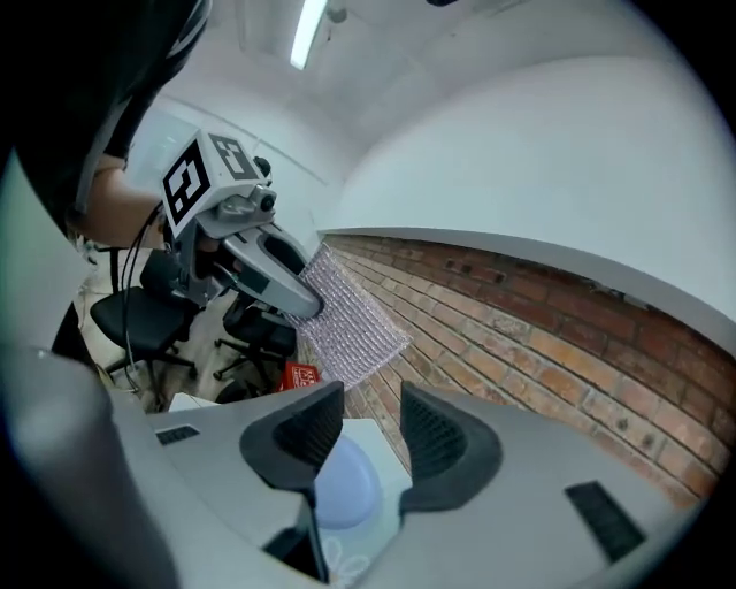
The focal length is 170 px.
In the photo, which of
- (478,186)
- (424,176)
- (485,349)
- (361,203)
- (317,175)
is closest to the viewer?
(485,349)

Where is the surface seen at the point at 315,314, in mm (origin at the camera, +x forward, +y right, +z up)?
(155, -52, -21)

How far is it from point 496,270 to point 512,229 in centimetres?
16.4

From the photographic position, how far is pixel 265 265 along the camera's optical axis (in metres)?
0.131

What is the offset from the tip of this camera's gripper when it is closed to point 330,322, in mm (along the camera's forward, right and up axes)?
(48, -31, 25)

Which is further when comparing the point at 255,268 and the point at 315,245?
the point at 315,245

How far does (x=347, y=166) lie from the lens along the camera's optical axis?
252.6 cm

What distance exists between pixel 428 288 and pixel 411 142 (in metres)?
1.305

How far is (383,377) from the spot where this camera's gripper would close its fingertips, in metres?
0.553

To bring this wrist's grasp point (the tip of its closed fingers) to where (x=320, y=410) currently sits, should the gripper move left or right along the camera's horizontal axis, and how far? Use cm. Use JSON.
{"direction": "left", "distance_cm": 2.1}

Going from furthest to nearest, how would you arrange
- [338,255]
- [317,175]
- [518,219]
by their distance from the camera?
[317,175] → [338,255] → [518,219]

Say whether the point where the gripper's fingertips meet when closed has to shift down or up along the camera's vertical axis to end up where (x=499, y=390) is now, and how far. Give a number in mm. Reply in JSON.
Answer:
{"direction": "down", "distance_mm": 176}

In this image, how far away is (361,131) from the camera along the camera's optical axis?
2169 mm

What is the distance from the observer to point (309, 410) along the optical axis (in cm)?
7.3

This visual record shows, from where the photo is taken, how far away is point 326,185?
2.484 m

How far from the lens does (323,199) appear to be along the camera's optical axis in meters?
2.538

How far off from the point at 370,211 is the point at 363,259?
0.320 metres

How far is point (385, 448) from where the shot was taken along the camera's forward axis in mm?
422

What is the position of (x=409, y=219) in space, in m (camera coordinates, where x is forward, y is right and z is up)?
(0.663, 0.153, 0.297)

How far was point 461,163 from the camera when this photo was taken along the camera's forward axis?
1.775ft

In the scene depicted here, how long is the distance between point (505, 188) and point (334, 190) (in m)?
2.788

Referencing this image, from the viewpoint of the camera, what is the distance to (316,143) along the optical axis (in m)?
2.174

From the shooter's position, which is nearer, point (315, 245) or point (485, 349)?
point (485, 349)

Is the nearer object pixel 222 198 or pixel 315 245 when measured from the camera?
pixel 222 198

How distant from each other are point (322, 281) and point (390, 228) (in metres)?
0.695

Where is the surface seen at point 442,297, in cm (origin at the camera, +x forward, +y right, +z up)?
(56.8, 23.9, -1.7)

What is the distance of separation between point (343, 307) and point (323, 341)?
38mm
